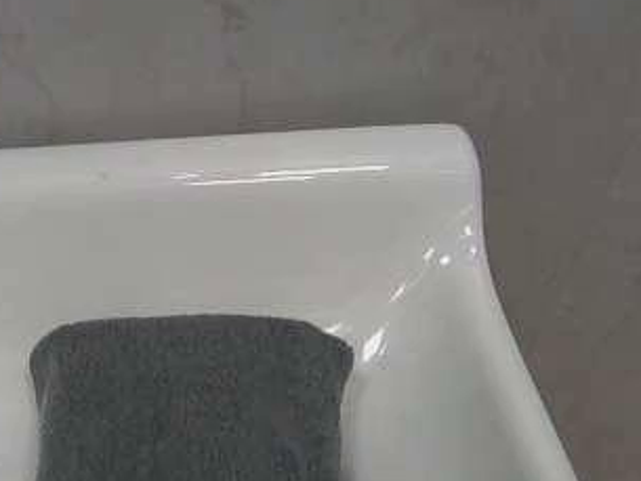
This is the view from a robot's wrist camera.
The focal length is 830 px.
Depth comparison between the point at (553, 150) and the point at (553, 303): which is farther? point at (553, 303)
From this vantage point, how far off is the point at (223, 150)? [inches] 10.9
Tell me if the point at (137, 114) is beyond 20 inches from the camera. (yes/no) no
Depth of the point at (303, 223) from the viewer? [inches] 11.1
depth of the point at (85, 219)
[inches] 10.4
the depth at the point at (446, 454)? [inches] 10.0
